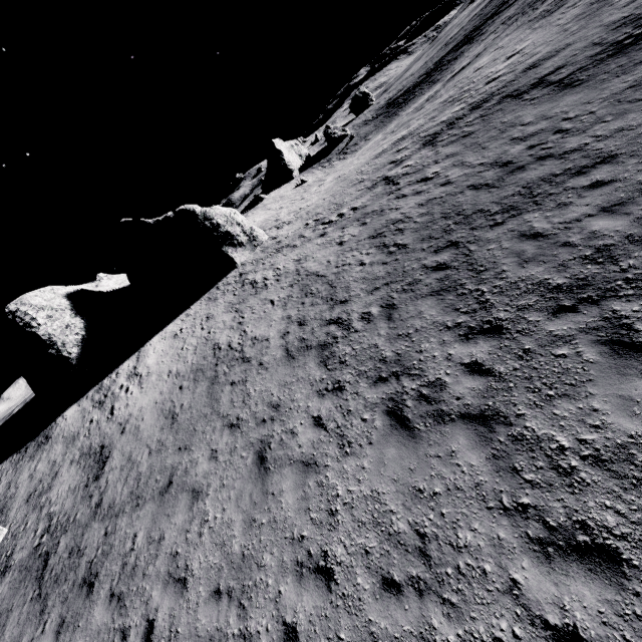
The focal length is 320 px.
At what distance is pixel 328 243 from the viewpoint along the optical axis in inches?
690

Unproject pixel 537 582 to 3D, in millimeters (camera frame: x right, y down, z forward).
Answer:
(2704, 3269, 4016)

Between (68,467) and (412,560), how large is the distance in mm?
17585

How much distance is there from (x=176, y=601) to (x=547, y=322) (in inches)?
396

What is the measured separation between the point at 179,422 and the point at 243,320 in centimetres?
583

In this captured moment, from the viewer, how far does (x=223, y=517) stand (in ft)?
26.9

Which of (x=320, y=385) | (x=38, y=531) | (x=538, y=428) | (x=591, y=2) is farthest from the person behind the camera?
(x=591, y=2)

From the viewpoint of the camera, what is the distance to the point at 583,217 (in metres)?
7.56

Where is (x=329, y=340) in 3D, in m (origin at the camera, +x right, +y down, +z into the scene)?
(0.29, 0.66, 10.84)

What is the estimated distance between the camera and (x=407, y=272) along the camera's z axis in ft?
35.3

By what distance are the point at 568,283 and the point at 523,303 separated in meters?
0.88

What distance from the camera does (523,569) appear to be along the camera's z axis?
4.18 m

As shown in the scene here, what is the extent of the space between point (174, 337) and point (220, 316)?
4.09 metres

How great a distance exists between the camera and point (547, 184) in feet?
30.3

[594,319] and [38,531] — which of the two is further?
[38,531]

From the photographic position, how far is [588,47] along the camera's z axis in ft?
43.8

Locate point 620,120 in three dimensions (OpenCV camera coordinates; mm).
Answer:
(8352, -5582, 8953)

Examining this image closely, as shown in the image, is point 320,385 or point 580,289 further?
point 320,385

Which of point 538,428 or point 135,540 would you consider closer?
point 538,428

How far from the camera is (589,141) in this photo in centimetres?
923

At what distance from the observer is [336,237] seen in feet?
57.2

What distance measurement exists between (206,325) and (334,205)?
39.0 ft

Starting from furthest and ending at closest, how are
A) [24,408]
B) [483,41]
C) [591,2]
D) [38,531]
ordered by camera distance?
1. [483,41]
2. [24,408]
3. [591,2]
4. [38,531]
